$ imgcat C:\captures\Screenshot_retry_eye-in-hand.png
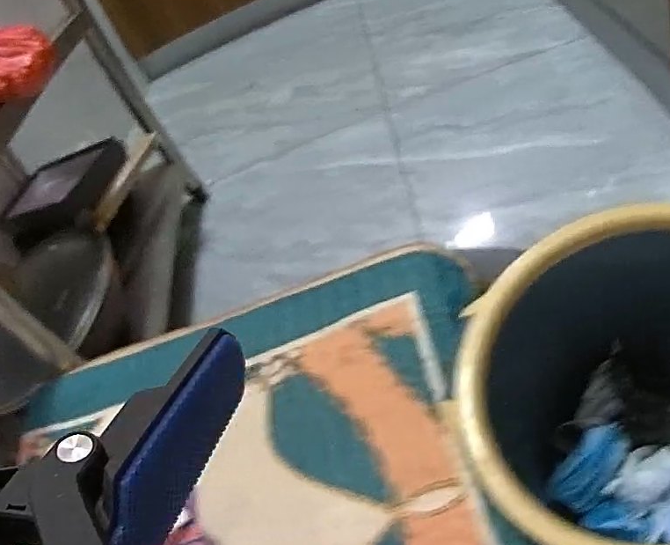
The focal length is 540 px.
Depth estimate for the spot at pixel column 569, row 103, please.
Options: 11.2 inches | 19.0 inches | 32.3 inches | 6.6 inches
32.3 inches
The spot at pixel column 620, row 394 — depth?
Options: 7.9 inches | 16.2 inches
16.2 inches
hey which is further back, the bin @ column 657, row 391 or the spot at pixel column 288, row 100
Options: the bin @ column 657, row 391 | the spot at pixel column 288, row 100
the spot at pixel column 288, row 100
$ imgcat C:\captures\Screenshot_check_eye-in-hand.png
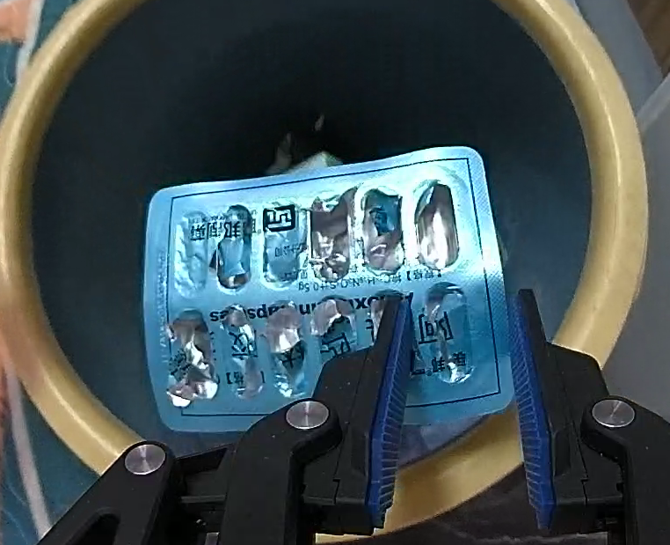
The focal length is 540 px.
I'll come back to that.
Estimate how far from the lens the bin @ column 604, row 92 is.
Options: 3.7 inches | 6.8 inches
6.8 inches
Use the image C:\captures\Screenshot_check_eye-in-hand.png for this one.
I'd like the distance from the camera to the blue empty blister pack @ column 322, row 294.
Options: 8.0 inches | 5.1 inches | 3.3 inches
5.1 inches
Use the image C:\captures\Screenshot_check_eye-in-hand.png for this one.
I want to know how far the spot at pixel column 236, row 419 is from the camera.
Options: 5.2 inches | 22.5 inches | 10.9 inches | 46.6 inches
5.2 inches
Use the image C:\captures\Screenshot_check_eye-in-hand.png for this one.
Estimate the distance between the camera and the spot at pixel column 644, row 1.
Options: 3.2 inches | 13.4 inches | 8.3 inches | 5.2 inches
13.4 inches
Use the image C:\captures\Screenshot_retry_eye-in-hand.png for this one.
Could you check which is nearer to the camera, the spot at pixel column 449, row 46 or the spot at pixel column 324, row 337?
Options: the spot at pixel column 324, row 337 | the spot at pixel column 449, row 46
the spot at pixel column 324, row 337
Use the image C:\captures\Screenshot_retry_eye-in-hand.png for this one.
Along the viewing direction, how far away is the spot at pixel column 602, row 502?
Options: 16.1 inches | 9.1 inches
16.1 inches
